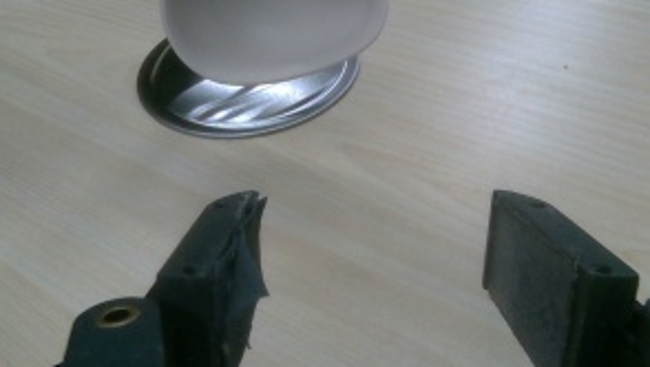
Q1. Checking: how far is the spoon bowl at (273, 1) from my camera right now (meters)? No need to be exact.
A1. 0.19

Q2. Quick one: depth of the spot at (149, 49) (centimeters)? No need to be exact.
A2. 35

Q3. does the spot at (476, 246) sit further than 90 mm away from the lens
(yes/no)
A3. yes

